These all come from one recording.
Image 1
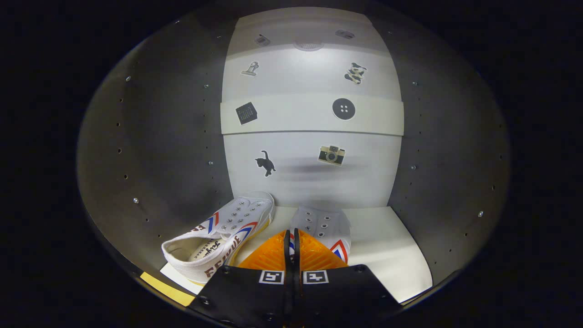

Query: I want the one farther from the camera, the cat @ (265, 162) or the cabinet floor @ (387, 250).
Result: the cat
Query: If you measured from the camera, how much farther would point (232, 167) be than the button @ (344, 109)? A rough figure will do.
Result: 7 centimetres
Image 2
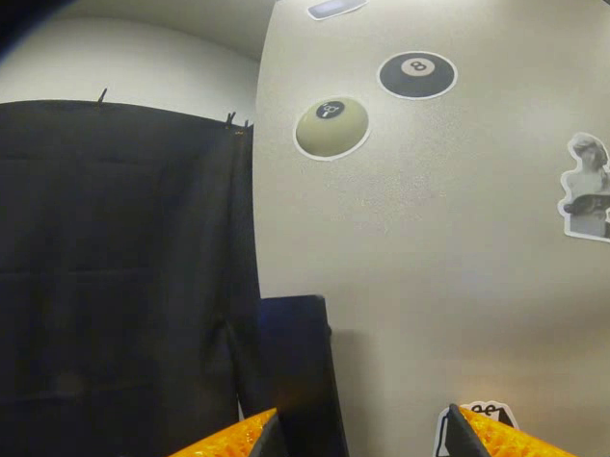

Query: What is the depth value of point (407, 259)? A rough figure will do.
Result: 15 centimetres
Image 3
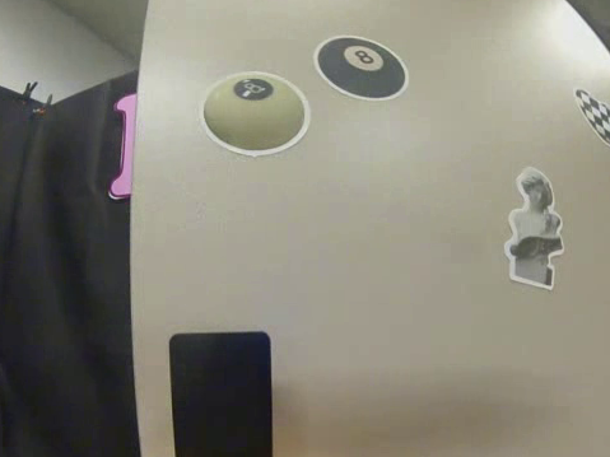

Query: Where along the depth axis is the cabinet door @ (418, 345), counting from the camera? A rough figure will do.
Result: 17 centimetres
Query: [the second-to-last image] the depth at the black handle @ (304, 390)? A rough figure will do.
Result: 12 centimetres
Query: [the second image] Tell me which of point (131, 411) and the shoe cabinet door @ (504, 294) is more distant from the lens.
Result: point (131, 411)
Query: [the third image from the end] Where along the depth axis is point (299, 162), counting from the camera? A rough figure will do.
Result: 26 centimetres
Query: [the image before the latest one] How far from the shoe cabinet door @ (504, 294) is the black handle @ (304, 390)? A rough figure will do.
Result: 11 centimetres
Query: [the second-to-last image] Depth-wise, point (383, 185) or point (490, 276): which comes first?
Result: point (490, 276)
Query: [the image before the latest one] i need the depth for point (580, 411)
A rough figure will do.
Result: 9 centimetres
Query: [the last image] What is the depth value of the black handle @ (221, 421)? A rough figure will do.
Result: 11 centimetres
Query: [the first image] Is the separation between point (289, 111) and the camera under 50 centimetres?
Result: yes
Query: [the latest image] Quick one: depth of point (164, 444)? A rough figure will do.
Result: 13 centimetres
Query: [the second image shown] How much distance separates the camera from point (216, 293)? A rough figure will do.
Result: 87 centimetres
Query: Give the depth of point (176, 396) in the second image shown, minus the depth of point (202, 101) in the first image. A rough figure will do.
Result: 48 centimetres
